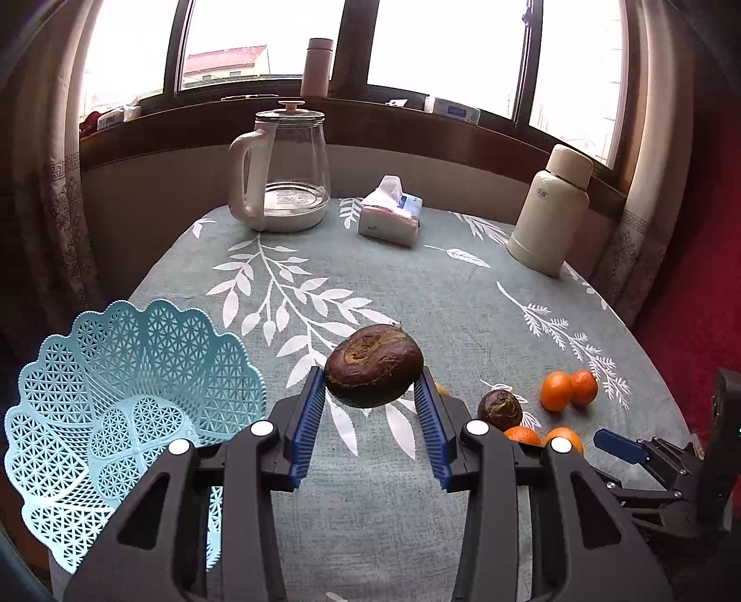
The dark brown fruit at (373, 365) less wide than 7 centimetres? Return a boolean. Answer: True
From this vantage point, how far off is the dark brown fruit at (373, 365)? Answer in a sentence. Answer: I'd estimate 10.4 centimetres.
